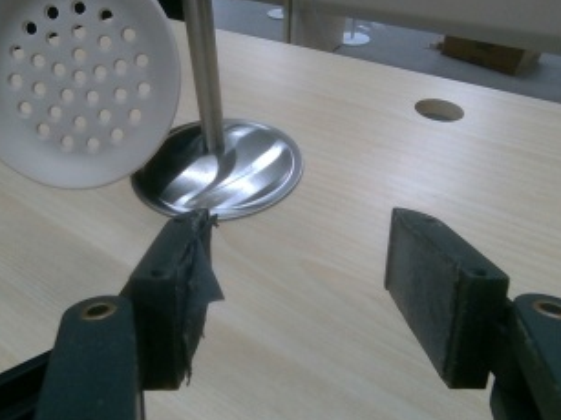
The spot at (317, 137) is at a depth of 387 mm.
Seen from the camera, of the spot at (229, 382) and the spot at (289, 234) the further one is the spot at (289, 234).
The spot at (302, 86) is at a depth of 464 mm.
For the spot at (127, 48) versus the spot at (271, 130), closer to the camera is the spot at (127, 48).
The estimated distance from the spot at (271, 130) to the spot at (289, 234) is 132 mm.
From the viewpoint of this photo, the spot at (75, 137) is 200 mm away.
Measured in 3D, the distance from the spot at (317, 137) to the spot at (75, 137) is 236 mm.
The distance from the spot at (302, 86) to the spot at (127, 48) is 300 mm.
